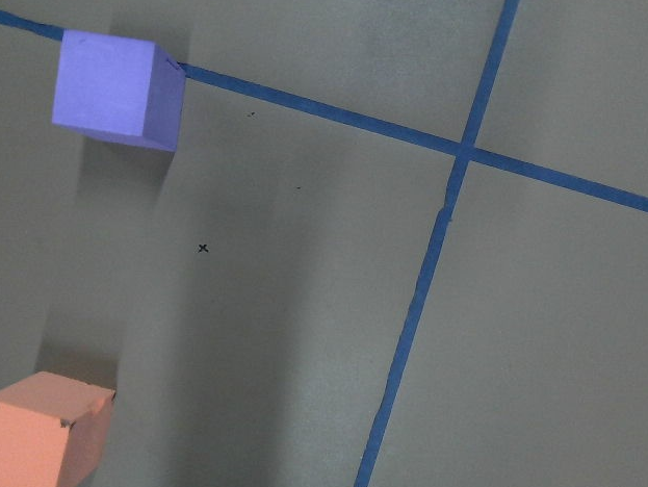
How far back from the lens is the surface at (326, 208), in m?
It's roughly 0.358 m from the lens.
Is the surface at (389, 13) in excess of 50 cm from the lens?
No.
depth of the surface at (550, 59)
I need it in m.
Somewhere near 0.349 m.
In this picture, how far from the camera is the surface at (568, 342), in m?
I'd say 0.355 m.
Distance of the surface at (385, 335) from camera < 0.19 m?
No.
